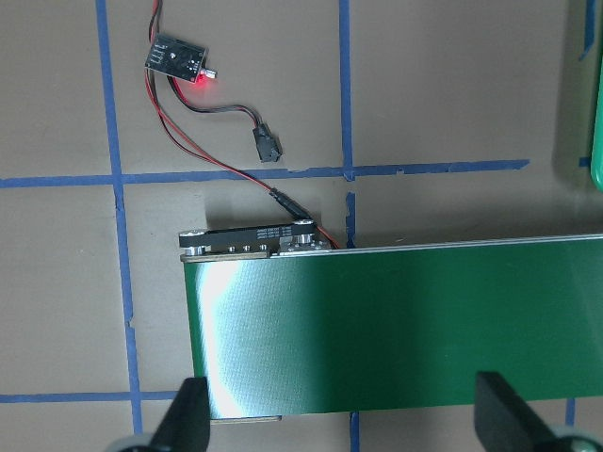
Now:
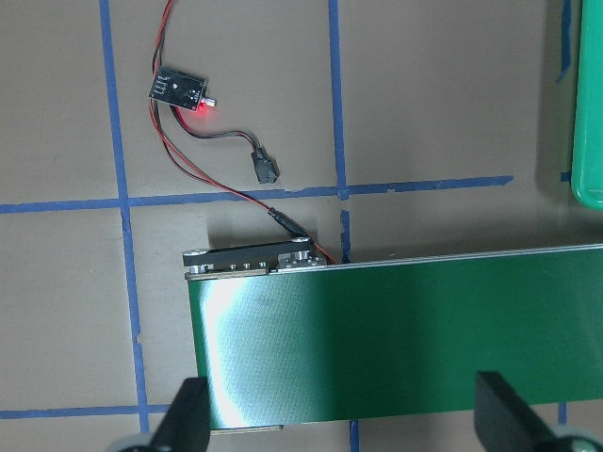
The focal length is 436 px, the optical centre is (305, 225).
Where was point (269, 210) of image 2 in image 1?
[271, 190]
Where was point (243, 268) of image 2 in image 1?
[243, 251]
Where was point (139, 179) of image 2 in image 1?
[134, 155]
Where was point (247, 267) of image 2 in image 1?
[247, 250]
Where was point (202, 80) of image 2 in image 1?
[201, 50]
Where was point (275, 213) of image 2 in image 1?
[277, 194]
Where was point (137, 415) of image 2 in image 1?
[129, 402]
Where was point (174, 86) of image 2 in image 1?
[172, 55]
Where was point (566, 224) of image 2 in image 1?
[583, 212]
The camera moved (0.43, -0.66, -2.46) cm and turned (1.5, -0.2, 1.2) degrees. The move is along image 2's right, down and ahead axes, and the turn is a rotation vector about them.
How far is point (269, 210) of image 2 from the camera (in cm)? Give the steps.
Match in image 1: (271, 190)
Lens distortion: small
With the camera's turn undone = (271, 190) rotated by (-1.5, 0.2, -1.2) degrees = (272, 202)
Shift in y = 202 - 210 = -8 px, too small to triangulate
Depth by eye ≈ 47.7 cm
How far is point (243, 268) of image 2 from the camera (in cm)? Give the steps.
Match in image 1: (243, 251)
Lens distortion: small
With the camera's turn undone = (243, 251) rotated by (-1.5, 0.2, -1.2) degrees = (245, 264)
Shift in y = 264 - 268 = -4 px, too small to triangulate
Depth by eye ≈ 42.8 cm
